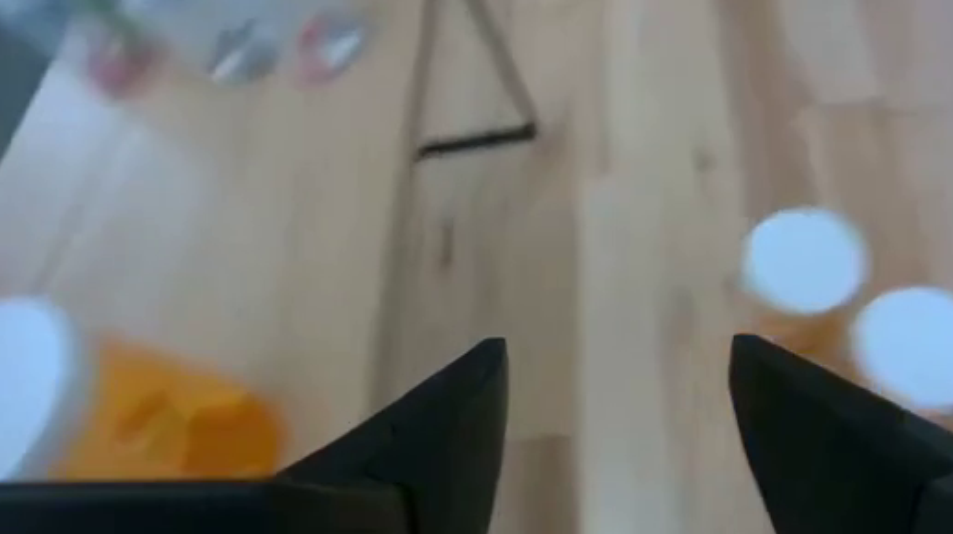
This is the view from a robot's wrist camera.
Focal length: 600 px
Input: how far sideways is the white cap located at (922, 336) from the tool tip
Output: Right 4.7 in.
Input: how far ahead along the gripper direction is the white cap located at (922, 336)
Output: 3.7 in.
